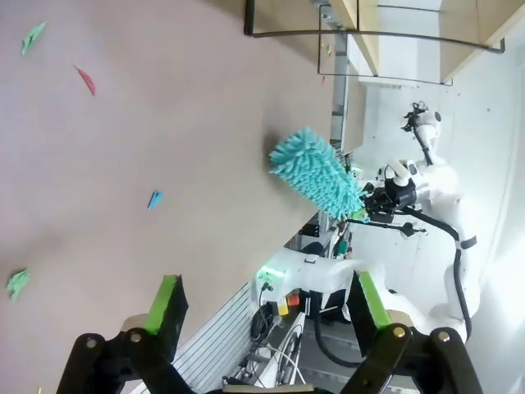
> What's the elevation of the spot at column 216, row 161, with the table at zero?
It's 0 mm up.
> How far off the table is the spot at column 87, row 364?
It's 140 mm up.
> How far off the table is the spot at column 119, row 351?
It's 142 mm up.
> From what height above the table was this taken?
The camera is at 214 mm.
